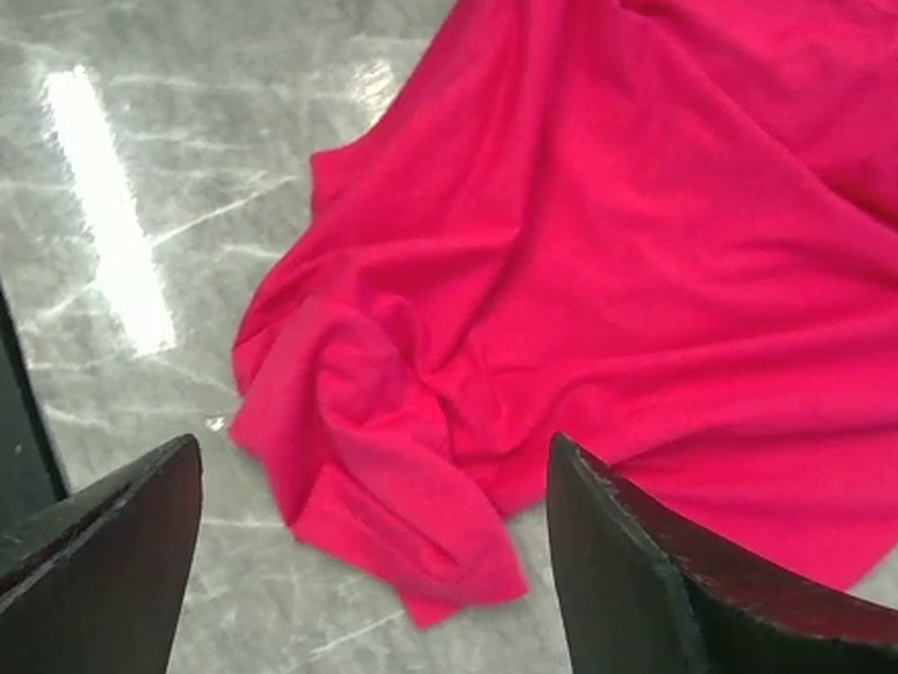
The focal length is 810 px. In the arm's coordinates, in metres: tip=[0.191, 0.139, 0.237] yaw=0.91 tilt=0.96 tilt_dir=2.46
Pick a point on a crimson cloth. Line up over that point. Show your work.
Crimson cloth: at (691, 208)
Going straight down, the gripper lands at: (377, 438)
Gap right in the picture ~ 0.147 m
Gap up in the picture ~ 0.107 m
Picture right, in the arm's axes = (cos(yaw), sin(yaw)) = (cos(0.91), sin(0.91)) = (0.614, 0.790)
Picture up, in the arm's axes = (-sin(yaw), cos(yaw)) = (-0.790, 0.614)
Move = gap right * picture right + gap up * picture up = 0.147 * (0.614, 0.790) + 0.107 * (-0.790, 0.614) = (0.006, 0.182) m
New position = tip + move = (0.191, 0.139) + (0.006, 0.182) = (0.197, 0.321) m
Distance to move = sqrt(0.006**2 + 0.182**2) = 0.182 m
Lined up before moving (within 0.02 m)? 0.182 >= 0.02, so no
